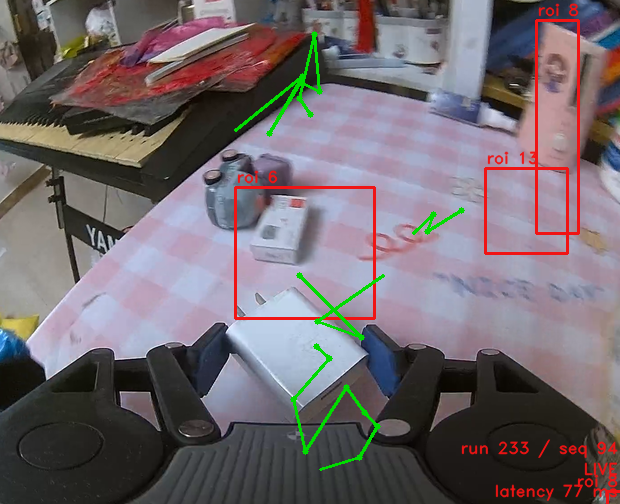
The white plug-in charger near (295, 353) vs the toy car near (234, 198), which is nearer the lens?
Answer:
white plug-in charger
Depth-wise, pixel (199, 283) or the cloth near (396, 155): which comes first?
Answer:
pixel (199, 283)
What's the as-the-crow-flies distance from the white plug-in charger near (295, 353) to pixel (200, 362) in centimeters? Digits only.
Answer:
3.5
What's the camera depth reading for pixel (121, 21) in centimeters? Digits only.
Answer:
60.8
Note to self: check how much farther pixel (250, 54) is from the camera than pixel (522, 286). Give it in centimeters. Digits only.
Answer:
17.6
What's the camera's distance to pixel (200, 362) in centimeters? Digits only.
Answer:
9.9
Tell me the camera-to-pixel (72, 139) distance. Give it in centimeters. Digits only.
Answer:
37.5
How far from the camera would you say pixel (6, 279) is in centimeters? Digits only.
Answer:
117.5
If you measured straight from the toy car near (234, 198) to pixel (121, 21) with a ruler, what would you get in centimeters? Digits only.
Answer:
79.6
